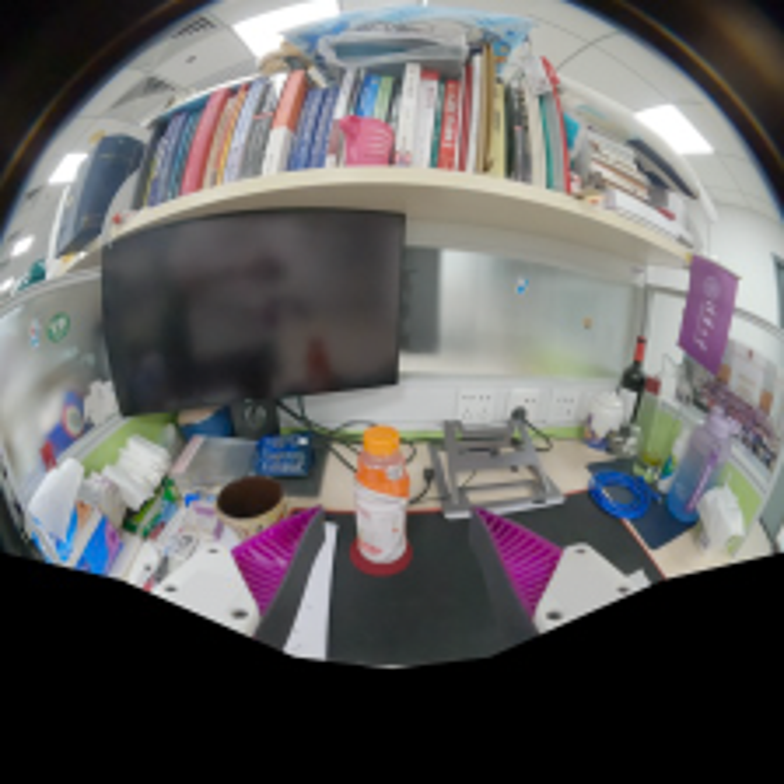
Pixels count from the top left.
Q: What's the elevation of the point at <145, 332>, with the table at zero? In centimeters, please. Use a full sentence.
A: The point at <145, 332> is 30.2 centimeters above the table.
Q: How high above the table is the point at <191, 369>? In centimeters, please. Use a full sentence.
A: The point at <191, 369> is 22.5 centimeters above the table.
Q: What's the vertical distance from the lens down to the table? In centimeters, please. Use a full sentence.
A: The lens's height over the table is 35.9 centimeters.
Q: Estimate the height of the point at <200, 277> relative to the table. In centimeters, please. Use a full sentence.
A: The point at <200, 277> is 37.6 centimeters above the table.
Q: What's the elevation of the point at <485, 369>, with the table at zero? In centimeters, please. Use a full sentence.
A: Measured up from the table, the point at <485, 369> is at 16.4 centimeters.
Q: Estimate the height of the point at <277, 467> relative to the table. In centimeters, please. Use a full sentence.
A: Relative to the table, the height of the point at <277, 467> is 3.4 centimeters.
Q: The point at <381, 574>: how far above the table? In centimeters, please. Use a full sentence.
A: Measured up from the table, the point at <381, 574> is at 0.0 centimeters.
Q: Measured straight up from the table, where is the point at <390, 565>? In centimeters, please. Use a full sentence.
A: Measured up from the table, the point at <390, 565> is at 0.0 centimeters.
